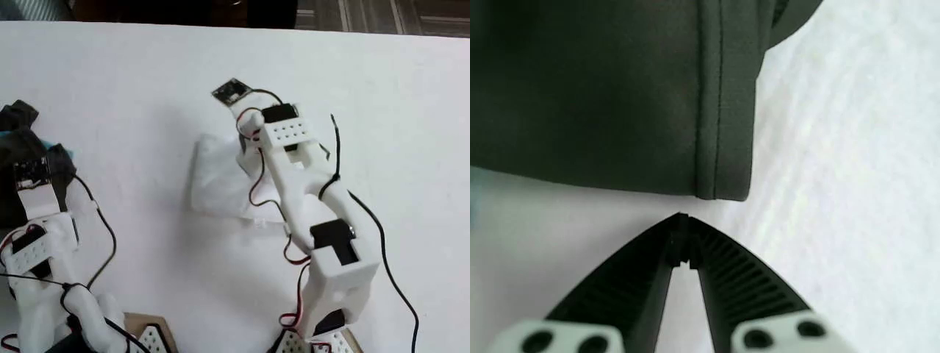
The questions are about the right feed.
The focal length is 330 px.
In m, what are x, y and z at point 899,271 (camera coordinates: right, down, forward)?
(0.079, 0.038, 0.135)

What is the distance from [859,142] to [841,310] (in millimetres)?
69

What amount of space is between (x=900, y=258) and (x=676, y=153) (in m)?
0.100

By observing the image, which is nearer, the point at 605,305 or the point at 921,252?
the point at 605,305

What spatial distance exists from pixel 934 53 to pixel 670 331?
15.9 centimetres

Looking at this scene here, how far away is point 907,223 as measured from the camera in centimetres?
13.4

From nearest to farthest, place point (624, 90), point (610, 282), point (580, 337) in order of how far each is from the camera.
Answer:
point (580, 337) < point (610, 282) < point (624, 90)

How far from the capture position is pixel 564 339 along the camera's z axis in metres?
0.070

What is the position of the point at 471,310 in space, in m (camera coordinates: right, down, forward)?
(-0.112, 0.064, 0.158)

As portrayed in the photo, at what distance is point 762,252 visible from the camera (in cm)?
14.2

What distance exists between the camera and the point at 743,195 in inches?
5.21

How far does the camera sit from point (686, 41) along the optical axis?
12.0 centimetres

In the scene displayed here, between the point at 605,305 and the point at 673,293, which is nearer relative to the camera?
the point at 605,305

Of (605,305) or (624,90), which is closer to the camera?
(605,305)

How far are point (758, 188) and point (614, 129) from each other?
6.3 cm

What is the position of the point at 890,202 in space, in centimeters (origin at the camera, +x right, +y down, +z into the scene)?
(7.5, 1.1, 13.5)

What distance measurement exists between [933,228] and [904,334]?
0.045 metres

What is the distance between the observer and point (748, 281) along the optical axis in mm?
94

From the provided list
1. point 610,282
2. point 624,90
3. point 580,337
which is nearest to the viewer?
point 580,337

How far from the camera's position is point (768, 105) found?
5.49 inches

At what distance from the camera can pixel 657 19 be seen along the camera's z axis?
11.9 cm

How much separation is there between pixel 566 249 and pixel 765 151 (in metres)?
0.100

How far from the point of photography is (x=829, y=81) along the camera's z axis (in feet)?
0.448
